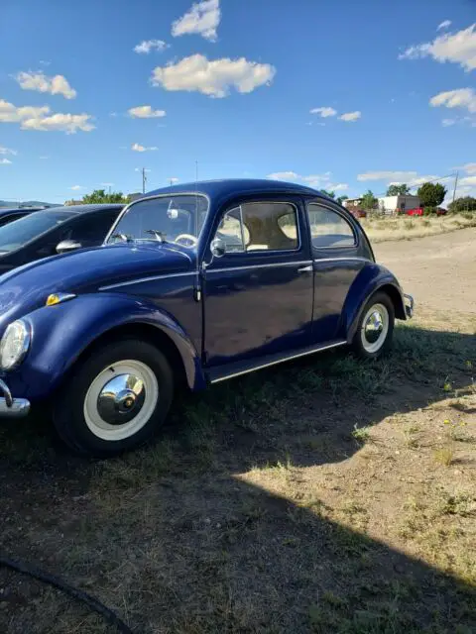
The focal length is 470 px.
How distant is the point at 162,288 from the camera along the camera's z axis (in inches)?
125

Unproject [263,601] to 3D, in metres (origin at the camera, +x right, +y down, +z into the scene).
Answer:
(0.10, 1.18, 1.96)

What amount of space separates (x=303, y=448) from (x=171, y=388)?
3.28ft

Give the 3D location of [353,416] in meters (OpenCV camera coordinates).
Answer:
(0.93, 0.80, 3.79)

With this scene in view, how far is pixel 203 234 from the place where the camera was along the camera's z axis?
11.5 feet

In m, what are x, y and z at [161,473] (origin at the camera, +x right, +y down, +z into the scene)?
(-0.47, 0.95, 2.88)

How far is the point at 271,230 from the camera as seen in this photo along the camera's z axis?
4.00 m

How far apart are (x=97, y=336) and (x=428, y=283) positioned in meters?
9.60

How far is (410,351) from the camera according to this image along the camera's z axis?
5367 mm

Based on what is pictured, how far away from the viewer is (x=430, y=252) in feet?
56.2

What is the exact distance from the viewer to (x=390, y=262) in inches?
594

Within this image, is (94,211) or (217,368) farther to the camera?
(94,211)

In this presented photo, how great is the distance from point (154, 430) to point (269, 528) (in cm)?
110

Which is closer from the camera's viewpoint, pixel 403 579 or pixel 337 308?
pixel 403 579

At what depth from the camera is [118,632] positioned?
1794 mm

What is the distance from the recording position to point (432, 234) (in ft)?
75.2

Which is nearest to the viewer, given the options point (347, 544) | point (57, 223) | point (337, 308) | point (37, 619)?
point (37, 619)

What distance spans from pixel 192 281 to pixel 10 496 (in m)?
1.72

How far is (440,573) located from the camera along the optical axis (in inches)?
84.3

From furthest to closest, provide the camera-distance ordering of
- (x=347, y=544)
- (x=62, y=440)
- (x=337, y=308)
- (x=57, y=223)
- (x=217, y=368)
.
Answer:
(x=57, y=223), (x=337, y=308), (x=217, y=368), (x=62, y=440), (x=347, y=544)

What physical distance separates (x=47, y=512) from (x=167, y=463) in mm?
735

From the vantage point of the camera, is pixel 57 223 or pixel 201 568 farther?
pixel 57 223

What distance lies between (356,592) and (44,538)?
1.49 metres
